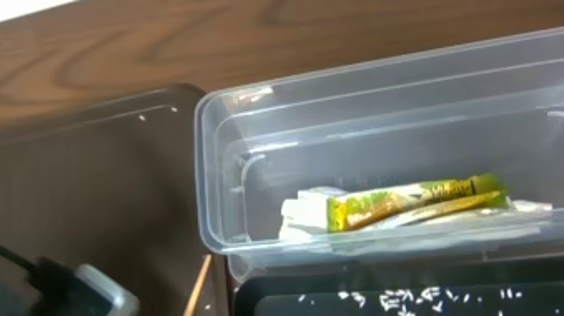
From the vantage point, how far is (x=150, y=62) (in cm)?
58.0

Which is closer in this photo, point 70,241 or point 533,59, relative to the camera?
point 533,59

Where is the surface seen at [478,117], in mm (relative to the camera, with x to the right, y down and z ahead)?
(162, -33, 498)

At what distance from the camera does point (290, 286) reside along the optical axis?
1.508 feet

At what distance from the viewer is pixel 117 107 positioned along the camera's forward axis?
559mm

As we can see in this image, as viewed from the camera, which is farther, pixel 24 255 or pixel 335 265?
pixel 24 255

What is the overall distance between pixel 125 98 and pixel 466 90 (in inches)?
12.71

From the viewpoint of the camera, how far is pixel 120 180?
52.4cm

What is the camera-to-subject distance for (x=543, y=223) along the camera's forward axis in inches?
15.68

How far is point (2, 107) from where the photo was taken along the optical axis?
58.6 cm

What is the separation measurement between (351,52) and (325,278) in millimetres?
223

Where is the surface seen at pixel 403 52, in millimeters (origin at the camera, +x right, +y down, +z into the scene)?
(109, -97, 542)

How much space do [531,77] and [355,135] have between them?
5.47 inches

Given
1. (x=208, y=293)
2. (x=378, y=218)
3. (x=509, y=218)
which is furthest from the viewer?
(x=208, y=293)

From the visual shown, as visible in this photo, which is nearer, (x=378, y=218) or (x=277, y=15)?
(x=378, y=218)

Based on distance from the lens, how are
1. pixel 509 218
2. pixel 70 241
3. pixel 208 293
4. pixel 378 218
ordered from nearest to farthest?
1. pixel 509 218
2. pixel 378 218
3. pixel 208 293
4. pixel 70 241

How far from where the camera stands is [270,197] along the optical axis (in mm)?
491

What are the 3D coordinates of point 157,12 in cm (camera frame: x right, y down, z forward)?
(-14.1, -16.3, 60.7)

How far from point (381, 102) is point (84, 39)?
349 mm

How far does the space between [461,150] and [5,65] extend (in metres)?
0.50

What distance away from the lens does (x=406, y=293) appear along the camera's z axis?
17.61 inches

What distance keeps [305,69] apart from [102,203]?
24.0 centimetres

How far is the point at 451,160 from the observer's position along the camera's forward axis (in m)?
0.49
